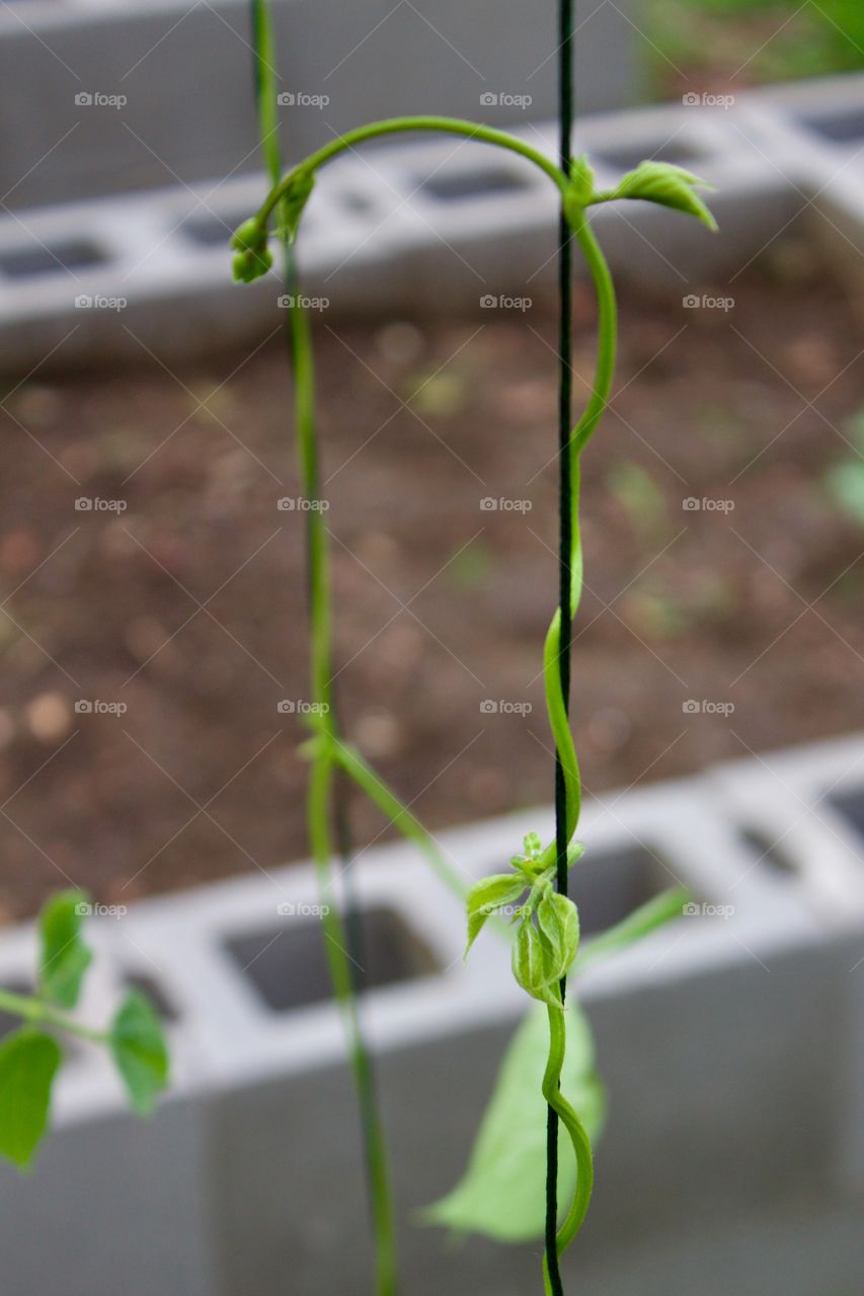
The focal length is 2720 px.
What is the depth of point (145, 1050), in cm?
110.4
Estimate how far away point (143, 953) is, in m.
1.635
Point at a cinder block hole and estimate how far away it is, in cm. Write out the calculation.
Position in the image: (305, 958)
Opposite edges: (238, 966), (429, 950)
Size in the image = √((429 - 238)² + (966 - 950)²) = 192 px
True size ≈ 12.2 cm
Distance from the camera = focal length × true size / size in the image = 2720 × 12.2 / 192 = 172.8 cm
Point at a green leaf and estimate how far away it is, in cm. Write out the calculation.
Position in the image: (525, 1135)
Opposite edges: (483, 1231), (578, 1008)
Size in the image = √((578 - 483)² + (1231 - 1008)²) = 242 px
True size ≈ 9.1 cm
Distance from the camera = focal length × true size / size in the image = 2720 × 9.1 / 242 = 102.3 cm
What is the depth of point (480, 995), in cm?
159.4
